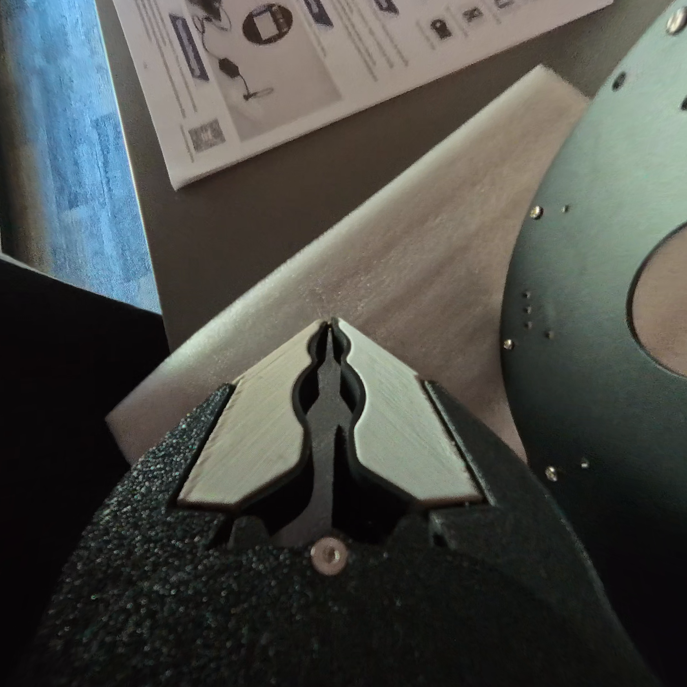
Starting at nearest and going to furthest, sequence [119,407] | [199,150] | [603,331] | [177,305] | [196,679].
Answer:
1. [196,679]
2. [603,331]
3. [119,407]
4. [177,305]
5. [199,150]

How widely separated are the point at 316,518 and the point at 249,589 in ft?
0.339

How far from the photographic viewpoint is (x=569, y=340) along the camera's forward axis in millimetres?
123

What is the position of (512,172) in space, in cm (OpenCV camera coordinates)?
(9.0, -9.0, 17.6)

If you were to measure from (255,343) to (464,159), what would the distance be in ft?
0.497

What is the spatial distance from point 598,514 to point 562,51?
24.8 centimetres

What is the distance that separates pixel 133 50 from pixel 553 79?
0.274 m

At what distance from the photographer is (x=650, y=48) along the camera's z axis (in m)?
0.110

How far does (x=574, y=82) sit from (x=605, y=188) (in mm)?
120

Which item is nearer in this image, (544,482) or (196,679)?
(196,679)

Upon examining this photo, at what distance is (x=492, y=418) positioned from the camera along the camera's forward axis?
0.145 m

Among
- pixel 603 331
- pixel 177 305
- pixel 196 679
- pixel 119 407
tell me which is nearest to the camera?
pixel 196 679

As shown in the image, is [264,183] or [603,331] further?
[264,183]

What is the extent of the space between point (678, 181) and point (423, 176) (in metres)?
0.107

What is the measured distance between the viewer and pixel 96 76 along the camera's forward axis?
1.760 metres

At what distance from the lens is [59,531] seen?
103 mm

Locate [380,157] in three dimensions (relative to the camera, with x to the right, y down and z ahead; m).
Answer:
(0.021, -0.108, 0.190)

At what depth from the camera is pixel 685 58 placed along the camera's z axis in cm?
10.0

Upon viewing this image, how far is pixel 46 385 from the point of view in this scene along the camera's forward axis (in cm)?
12.2

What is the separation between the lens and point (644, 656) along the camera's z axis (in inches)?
3.70

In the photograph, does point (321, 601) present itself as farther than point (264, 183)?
No

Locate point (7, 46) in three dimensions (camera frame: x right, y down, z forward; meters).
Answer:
(-1.997, -1.748, 1.877)

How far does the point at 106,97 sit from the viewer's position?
1.714 meters
